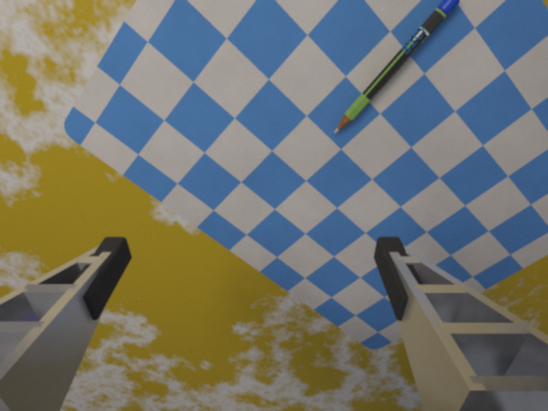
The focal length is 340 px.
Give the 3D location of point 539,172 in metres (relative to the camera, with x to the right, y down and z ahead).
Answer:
(0.183, -0.023, 0.232)

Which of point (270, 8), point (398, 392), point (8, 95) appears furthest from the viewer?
point (398, 392)

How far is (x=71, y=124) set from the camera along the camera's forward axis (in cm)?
22.5

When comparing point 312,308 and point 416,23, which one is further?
point 312,308

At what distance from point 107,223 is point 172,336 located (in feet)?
0.456

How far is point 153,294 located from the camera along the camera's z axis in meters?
0.306

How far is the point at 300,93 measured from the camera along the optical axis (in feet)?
0.689

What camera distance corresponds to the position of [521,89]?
20.5cm

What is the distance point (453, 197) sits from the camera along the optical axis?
0.244m

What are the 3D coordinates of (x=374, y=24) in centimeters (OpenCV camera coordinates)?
(5.7, -10.2, 18.9)

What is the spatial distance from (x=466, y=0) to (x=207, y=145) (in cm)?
17.1

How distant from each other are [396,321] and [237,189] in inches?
7.72

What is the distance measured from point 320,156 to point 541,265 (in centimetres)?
20.9

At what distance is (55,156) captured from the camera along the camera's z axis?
9.37 inches

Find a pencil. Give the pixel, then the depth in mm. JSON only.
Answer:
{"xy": [398, 60], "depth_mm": 192}

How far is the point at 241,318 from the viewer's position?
31.9cm

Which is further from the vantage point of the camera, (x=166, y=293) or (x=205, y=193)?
(x=166, y=293)

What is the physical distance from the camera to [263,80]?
206mm
